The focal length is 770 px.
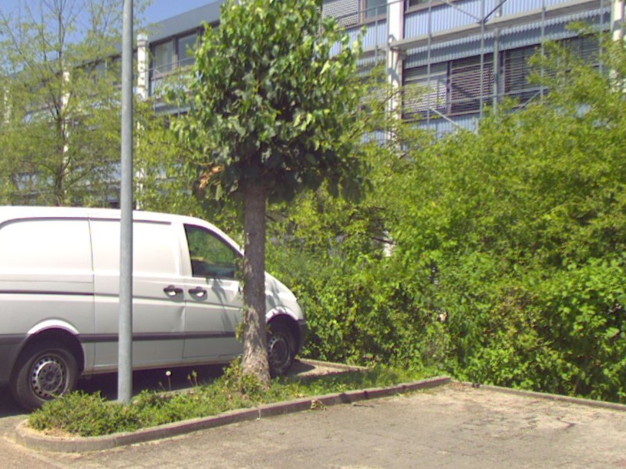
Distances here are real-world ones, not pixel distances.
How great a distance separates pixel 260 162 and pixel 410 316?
3578 millimetres

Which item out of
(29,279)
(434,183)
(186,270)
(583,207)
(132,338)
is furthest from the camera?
(434,183)

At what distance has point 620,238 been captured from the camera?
906 cm

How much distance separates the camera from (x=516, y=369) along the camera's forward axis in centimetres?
874

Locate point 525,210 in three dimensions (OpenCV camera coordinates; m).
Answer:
(2.43, -0.27, 9.94)

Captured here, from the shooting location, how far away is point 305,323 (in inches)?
369

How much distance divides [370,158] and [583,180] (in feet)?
9.70

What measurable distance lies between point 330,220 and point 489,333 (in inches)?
203

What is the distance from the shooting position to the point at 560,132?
9648 mm

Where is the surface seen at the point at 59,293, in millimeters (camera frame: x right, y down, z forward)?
(-2287, 517, 6703)

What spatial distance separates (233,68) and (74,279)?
2391 mm

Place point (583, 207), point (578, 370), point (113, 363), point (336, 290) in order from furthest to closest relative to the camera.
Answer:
point (336, 290) > point (583, 207) > point (578, 370) > point (113, 363)

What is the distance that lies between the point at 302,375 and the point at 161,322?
244 cm

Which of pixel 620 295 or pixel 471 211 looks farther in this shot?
pixel 471 211

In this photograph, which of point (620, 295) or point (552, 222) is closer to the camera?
point (620, 295)

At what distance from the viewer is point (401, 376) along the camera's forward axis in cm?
840

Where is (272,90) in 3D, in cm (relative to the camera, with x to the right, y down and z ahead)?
(-39, -129, 720)

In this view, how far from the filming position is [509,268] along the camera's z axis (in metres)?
9.35

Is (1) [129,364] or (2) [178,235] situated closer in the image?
(1) [129,364]

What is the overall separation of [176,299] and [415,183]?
5.09 metres

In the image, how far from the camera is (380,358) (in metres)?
9.92

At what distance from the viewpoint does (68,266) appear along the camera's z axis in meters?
6.82

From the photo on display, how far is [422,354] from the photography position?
9.63 meters
